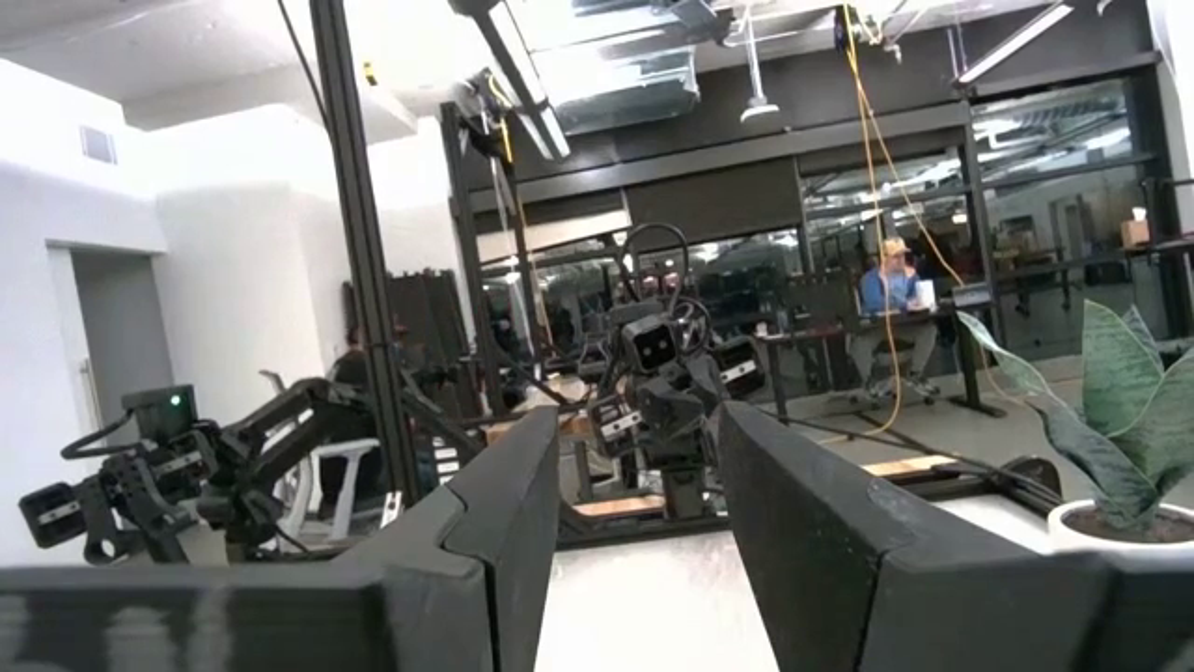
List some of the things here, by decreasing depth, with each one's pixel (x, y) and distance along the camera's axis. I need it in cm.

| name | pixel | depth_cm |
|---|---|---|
| black desk | [972, 394] | 383.9 |
| brown tissue box | [1135, 234] | 380.8 |
| fluorescent ceiling light | [502, 27] | 277.5 |
| green potted plant | [1131, 434] | 38.9 |

